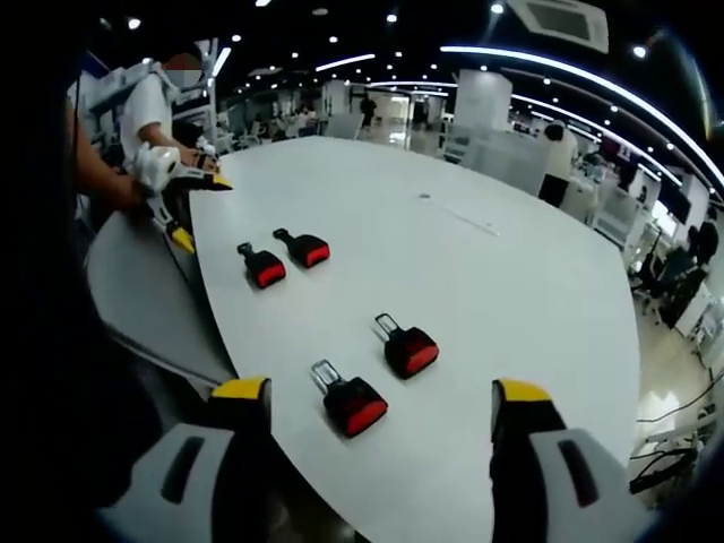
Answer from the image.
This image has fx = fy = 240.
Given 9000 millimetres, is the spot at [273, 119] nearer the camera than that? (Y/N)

Y.

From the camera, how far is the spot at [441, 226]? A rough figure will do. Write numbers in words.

Five hundred twenty-eight millimetres.

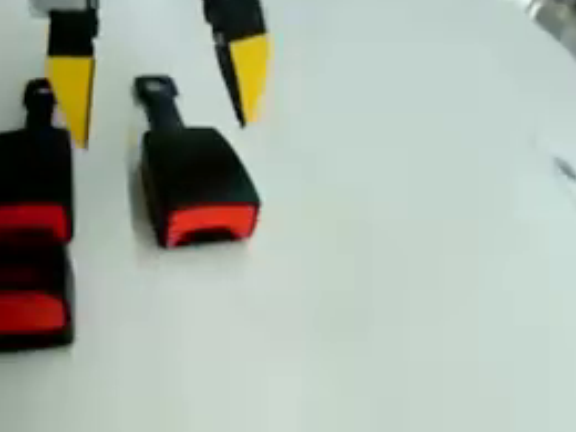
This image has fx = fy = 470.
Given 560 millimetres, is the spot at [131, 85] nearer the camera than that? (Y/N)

Y.

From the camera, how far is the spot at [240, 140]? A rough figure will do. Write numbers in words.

Three hundred two millimetres.

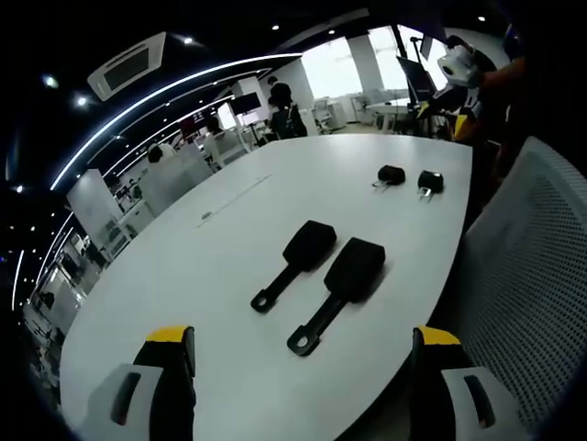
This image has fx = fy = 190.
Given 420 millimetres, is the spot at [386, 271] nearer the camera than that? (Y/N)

Y.

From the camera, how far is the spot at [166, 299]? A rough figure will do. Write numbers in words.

Three hundred seventeen millimetres.

